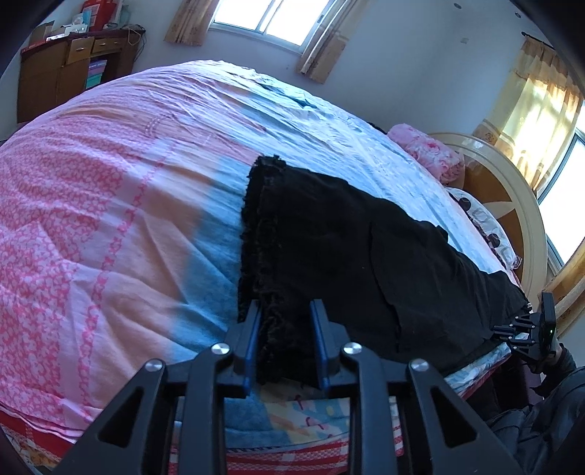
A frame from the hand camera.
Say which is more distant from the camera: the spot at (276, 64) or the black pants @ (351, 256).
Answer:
The spot at (276, 64).
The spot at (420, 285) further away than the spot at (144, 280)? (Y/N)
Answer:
Y.
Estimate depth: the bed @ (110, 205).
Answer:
0.112 metres.
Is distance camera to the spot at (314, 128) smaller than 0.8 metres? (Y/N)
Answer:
Y.
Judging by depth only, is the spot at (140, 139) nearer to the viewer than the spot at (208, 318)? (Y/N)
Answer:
N.
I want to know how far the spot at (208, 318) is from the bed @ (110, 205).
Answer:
0.100 metres.
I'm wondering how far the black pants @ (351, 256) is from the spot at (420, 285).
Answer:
0.095 metres.
